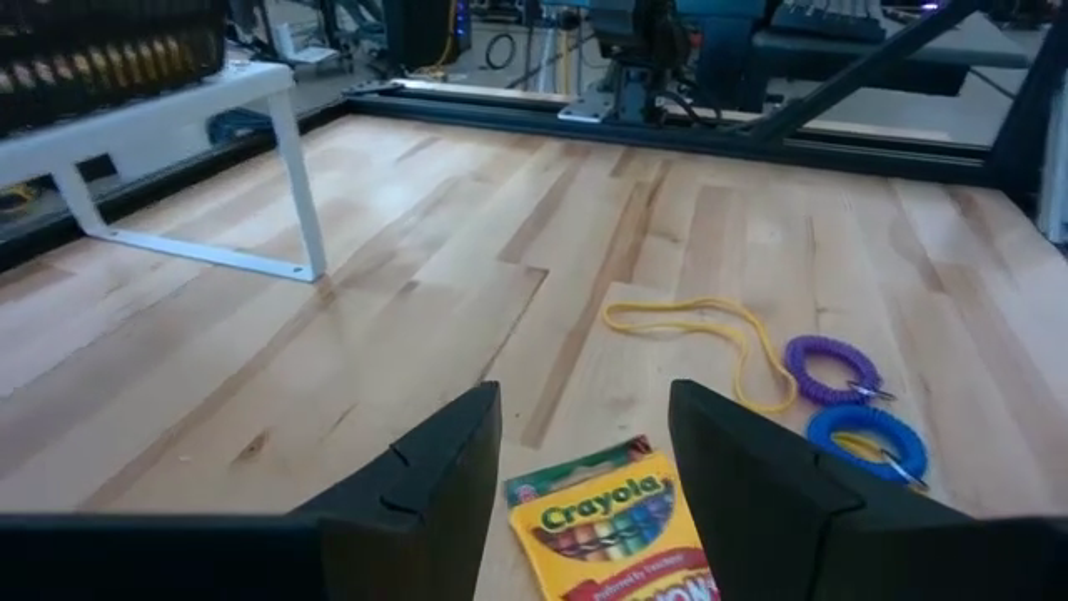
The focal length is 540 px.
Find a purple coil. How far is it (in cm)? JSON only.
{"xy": [806, 344], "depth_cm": 30.3}
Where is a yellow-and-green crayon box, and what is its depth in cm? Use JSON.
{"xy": [609, 541], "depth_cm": 20.4}
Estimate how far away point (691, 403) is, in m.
0.094
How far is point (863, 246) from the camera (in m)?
0.410
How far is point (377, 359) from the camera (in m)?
0.300
